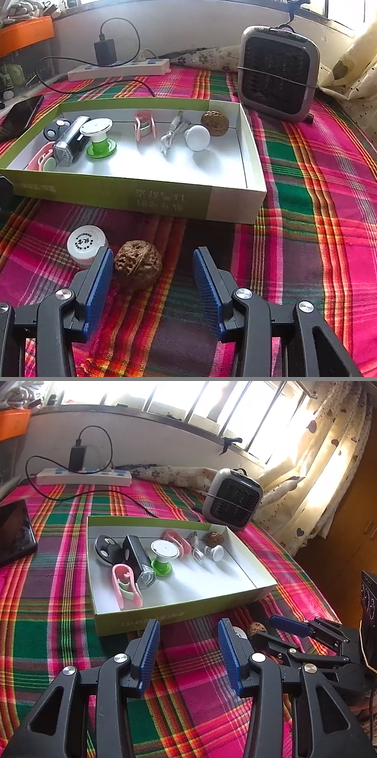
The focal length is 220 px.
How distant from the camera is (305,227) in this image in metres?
0.162

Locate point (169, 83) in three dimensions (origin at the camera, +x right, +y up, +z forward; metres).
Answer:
(-0.030, 0.205, 0.386)

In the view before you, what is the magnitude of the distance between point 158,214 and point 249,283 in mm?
82

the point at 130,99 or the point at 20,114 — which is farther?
the point at 20,114

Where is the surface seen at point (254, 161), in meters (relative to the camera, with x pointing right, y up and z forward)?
(0.054, 0.022, 0.168)

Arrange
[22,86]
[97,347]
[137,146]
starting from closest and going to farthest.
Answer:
[97,347] < [137,146] < [22,86]

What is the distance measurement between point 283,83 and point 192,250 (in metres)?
0.253

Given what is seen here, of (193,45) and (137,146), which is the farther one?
(193,45)

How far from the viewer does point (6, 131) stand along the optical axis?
25.3 centimetres

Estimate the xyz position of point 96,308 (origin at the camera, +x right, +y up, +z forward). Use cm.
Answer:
(-3.5, -4.8, 7.2)

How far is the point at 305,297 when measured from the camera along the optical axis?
0.120 meters

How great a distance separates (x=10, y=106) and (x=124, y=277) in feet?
1.797

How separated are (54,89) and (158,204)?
47.1 centimetres

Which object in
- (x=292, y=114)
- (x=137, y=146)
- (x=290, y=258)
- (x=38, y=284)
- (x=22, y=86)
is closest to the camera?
(x=38, y=284)

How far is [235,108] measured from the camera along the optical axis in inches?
9.40

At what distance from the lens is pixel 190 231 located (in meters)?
0.155

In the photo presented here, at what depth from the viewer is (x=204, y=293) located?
0.303 feet

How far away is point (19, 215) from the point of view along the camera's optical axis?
0.153 meters

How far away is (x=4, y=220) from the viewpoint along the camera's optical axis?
147 mm

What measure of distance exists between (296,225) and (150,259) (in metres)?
0.121

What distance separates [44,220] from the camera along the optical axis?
152mm

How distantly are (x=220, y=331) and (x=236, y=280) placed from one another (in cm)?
6.7

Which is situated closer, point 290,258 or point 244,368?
point 244,368
